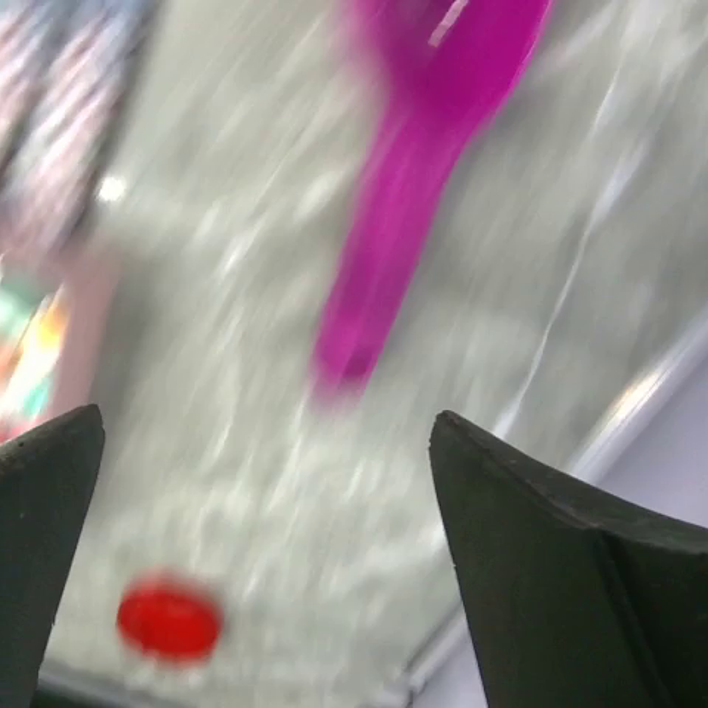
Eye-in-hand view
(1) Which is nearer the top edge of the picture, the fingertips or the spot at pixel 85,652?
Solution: The fingertips are nearer the top of the picture than the spot at pixel 85,652.
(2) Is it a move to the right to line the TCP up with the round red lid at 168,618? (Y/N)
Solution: N
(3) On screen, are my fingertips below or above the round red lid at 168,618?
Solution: The fingertips appear above the round red lid at 168,618 in the image.
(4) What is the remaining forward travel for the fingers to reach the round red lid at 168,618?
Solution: I'd say 15 millimeters.
